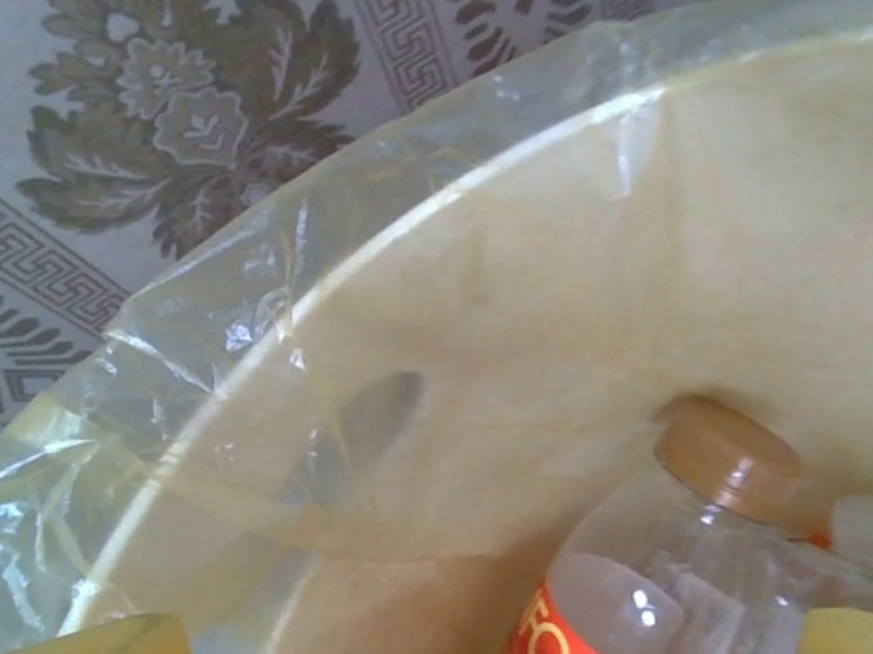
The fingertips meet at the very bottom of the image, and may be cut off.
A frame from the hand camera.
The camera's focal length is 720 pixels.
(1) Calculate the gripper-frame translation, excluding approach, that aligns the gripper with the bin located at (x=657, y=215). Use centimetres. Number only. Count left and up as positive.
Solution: (-2.9, +4.3)
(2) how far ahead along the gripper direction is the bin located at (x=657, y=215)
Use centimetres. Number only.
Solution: 5.5
